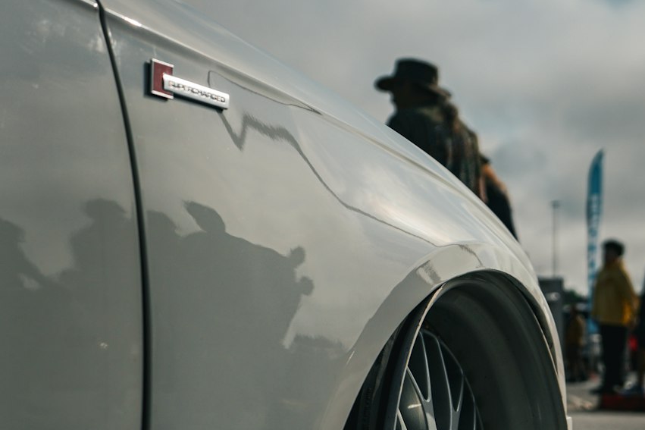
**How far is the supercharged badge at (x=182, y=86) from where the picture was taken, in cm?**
approx. 143 centimeters

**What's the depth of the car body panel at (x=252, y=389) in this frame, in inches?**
approx. 56 inches

